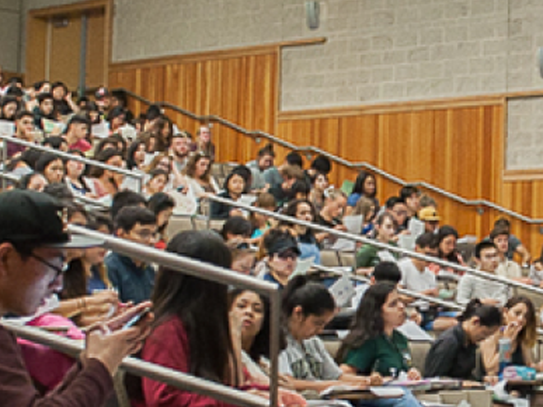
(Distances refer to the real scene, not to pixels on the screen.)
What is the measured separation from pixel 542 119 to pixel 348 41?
2.40 meters

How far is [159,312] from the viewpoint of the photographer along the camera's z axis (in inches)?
170

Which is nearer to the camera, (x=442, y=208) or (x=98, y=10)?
(x=442, y=208)

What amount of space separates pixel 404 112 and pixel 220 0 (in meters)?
2.72

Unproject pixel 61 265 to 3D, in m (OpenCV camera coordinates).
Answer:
(-0.45, 0.14, 3.22)

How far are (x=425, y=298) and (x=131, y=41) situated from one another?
8249mm

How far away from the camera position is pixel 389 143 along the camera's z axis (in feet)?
46.1

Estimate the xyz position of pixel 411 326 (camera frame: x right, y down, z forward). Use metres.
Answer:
(0.84, 0.74, 8.64)

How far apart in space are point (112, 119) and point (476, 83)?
11.1 feet

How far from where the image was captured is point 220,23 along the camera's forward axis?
1551cm

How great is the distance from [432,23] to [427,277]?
4.12 meters

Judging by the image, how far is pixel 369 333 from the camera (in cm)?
661

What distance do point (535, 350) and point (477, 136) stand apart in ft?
18.5

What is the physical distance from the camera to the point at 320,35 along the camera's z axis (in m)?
14.6

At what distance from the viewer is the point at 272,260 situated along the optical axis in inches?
296

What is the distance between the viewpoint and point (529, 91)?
1294cm

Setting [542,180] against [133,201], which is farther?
[542,180]

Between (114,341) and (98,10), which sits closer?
(114,341)

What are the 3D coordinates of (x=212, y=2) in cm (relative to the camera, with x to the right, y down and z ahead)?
(-62, -216, 1557)

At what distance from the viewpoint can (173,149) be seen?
12791mm

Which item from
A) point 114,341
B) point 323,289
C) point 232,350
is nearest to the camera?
point 114,341

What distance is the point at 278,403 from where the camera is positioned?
3.96m

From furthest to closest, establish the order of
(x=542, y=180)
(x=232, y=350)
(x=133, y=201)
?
(x=542, y=180)
(x=133, y=201)
(x=232, y=350)
